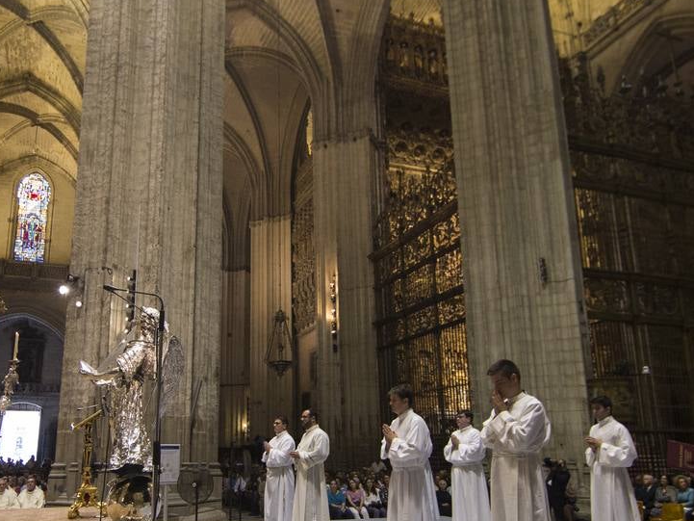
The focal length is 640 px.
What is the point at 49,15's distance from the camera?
20.1 m

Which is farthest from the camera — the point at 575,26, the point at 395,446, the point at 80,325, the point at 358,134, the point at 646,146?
the point at 575,26

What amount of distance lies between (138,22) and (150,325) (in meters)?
7.39

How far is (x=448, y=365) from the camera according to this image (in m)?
14.3

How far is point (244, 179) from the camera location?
27219 millimetres

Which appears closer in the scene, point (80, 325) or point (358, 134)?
point (80, 325)

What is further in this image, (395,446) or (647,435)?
(647,435)

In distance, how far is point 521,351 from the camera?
1122 centimetres

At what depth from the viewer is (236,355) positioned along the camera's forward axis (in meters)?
25.1

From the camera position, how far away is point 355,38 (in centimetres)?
2056

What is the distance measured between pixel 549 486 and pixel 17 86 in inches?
902

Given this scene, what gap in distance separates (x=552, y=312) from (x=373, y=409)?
666cm

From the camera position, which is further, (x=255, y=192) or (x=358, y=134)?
(x=255, y=192)

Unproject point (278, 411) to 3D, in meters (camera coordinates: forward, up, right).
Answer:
(21.20, -5.15, -2.37)

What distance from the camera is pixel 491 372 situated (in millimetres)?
4347

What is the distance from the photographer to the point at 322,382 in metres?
17.3

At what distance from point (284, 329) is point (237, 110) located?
369 inches

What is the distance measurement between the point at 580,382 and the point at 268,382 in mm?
13275

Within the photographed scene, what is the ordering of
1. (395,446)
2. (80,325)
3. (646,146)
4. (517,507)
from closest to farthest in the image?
(517,507)
(395,446)
(80,325)
(646,146)

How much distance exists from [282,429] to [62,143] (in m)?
23.3

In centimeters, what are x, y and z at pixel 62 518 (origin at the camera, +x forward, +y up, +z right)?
(655, -286, -316)

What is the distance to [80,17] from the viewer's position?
18771mm

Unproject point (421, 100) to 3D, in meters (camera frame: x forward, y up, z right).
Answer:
(21.02, 5.03, 2.23)
